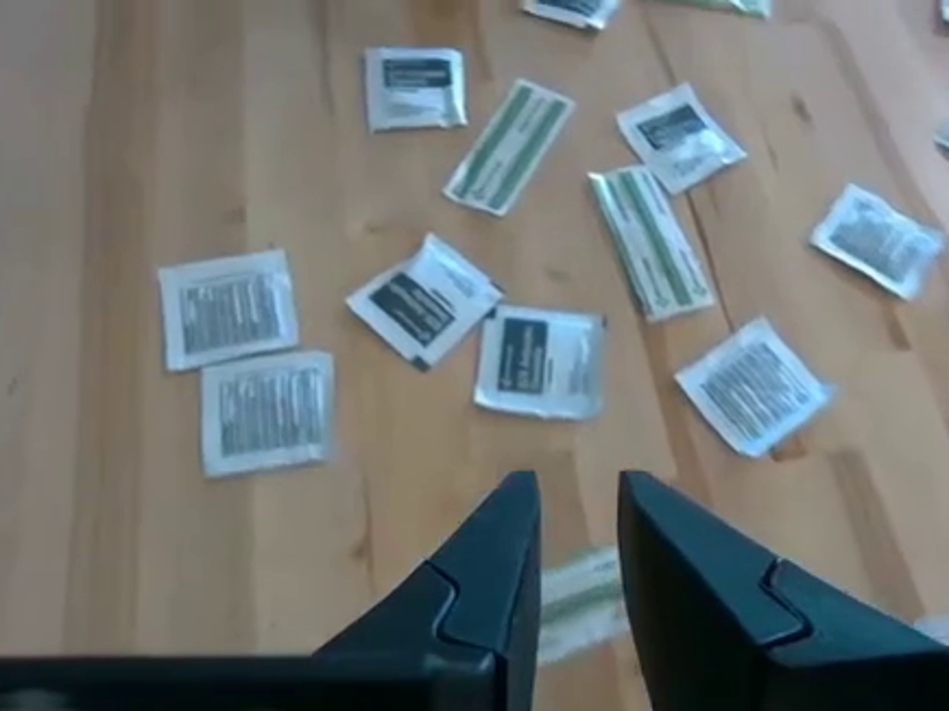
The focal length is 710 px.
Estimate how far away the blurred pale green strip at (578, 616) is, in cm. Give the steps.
Real size ≈ 3.2 cm
Endpoints: (571, 564), (583, 648)
Size in the image = √((583 − 571)² + (648 − 564)²) = 85 px
Distance from the camera = focal length × real size / size in the image = 710 × 3.2 / 85 = 26.7 cm
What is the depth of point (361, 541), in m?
0.284
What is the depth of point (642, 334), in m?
0.332
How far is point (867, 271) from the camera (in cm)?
35.5
